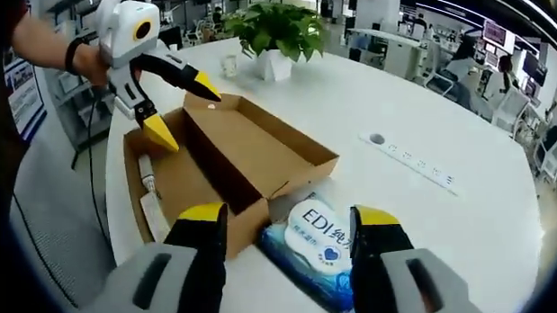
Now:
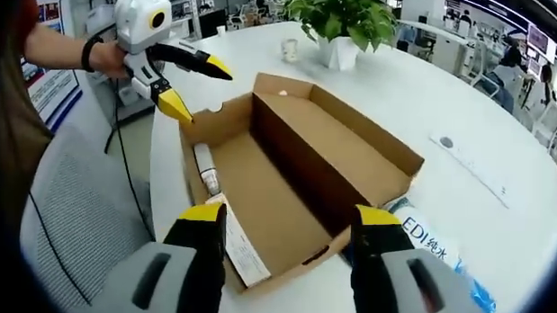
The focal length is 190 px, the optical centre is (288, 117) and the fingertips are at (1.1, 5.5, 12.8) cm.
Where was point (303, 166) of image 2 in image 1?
[219, 168]
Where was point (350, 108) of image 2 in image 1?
[269, 115]
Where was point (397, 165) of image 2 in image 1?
[313, 164]
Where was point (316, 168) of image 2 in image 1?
[226, 169]
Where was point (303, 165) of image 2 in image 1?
[219, 167]
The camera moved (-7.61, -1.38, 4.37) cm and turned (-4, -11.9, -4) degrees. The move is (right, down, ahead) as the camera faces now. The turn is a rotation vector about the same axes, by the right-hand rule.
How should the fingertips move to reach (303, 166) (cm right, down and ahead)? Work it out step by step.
Same point in image 1: (219, 168)
Lens distortion: too large to triangulate
Depth ≈ 26.0 cm
Right of the camera ≈ 2.2 cm
Down from the camera ≈ 7.0 cm
Offset = (right, down, depth) - fingertips = (2.2, 7.0, 26.0) - (1.1, 5.5, 12.8) = (1.1, 1.5, 13.2) cm
Between the fingers? no
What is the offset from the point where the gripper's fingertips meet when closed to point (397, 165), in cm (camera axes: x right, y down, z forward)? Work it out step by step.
Same point in image 1: (313, 164)
Lens distortion: too large to triangulate
Depth ≈ 27.4 cm
Right of the camera ≈ 18.3 cm
Down from the camera ≈ 8.2 cm
Offset = (right, down, depth) - fingertips = (18.3, 8.2, 27.4) - (1.1, 5.5, 12.8) = (17.2, 2.7, 14.6) cm
Between the fingers? no
